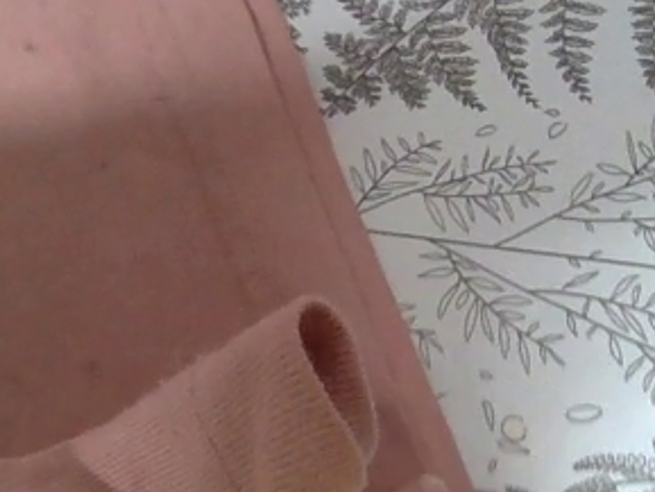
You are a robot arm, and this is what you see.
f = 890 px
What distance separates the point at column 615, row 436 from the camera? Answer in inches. 8.2 in.
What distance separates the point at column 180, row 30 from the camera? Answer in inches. 8.9 in.
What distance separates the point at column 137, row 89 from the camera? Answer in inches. 8.9 in.
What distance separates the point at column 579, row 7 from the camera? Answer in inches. 8.8 in.
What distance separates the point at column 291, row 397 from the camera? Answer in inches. 4.0 in.
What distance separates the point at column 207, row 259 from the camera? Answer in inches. 8.6 in.
